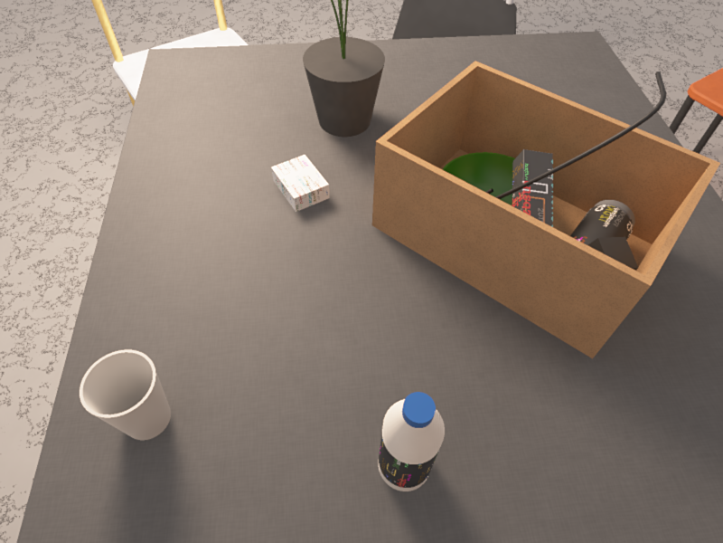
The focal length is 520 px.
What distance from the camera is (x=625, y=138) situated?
0.739m

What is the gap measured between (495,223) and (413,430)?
0.297 m

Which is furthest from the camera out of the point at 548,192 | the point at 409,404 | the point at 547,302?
the point at 548,192

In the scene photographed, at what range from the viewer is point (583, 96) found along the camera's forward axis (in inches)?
41.86

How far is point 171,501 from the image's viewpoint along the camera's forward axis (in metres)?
0.582

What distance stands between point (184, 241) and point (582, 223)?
611mm

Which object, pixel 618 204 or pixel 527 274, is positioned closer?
pixel 527 274

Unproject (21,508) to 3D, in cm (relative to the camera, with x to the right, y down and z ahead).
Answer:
(-87.0, 60.4, 131.9)

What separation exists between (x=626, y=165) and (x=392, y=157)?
0.356 m

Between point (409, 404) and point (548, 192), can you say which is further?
point (548, 192)

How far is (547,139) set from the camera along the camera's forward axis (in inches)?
32.37

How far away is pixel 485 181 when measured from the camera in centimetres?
88.0

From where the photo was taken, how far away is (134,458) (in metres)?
0.610

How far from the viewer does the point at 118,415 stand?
535mm

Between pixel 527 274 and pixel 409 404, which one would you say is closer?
pixel 409 404

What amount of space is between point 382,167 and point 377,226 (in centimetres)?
12.6

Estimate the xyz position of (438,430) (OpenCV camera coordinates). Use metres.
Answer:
(0.075, 0.154, 0.501)

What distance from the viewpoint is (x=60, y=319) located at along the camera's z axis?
5.434ft

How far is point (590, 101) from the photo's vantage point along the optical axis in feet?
3.453

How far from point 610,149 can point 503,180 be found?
170 millimetres

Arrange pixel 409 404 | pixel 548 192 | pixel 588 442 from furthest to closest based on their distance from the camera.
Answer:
pixel 548 192
pixel 588 442
pixel 409 404

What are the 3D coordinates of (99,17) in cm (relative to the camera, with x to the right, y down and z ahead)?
(-81.6, -79.1, 160.9)

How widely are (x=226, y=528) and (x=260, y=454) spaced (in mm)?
84
